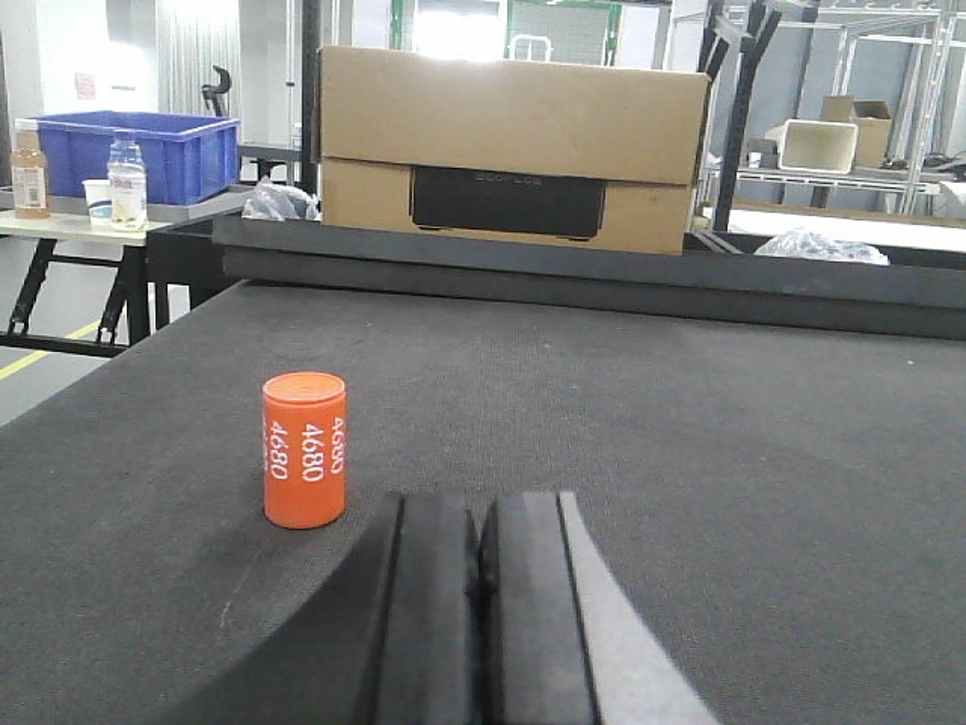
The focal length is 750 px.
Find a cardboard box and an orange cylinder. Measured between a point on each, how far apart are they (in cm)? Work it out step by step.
Cardboard box: pixel (513, 144), depth: about 90.8 cm
Orange cylinder: pixel (305, 447), depth: about 40.8 cm
Difference across the image: about 32.2 cm
Depth difference = 90.8 - 40.8 = 50.0 cm
Straight-line distance = sqrt(difference across the image^2 + depth difference^2) = sqrt(32.2^2 + 50.0^2) = 59.5 cm
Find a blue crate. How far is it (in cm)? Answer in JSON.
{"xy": [184, 163], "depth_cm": 153.2}
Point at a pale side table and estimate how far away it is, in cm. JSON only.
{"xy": [61, 227], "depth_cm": 142.0}
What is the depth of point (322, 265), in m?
0.93
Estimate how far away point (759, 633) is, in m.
0.36
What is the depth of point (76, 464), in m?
0.48
